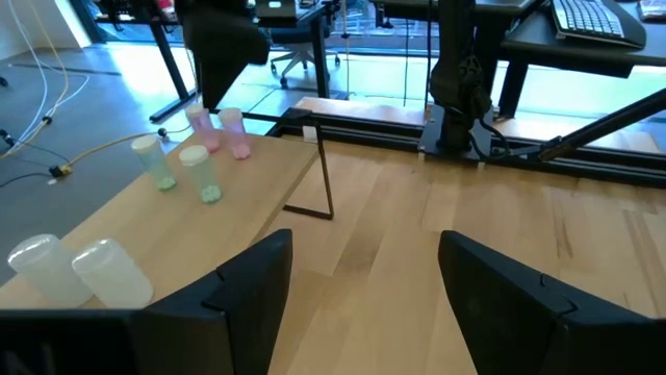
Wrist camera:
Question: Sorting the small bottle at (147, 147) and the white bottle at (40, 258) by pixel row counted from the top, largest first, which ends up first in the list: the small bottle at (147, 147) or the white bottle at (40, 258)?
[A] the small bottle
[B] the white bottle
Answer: B

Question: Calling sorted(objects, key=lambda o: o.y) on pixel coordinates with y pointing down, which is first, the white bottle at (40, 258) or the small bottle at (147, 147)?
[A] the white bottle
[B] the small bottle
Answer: B

